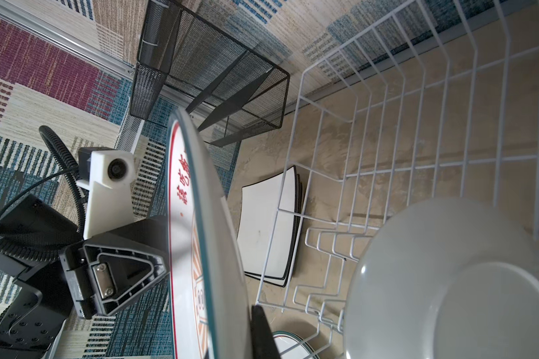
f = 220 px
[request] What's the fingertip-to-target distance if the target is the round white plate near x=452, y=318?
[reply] Close to 148 millimetres.
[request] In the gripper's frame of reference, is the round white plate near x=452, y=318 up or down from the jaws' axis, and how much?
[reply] Shift 44 millimetres down.
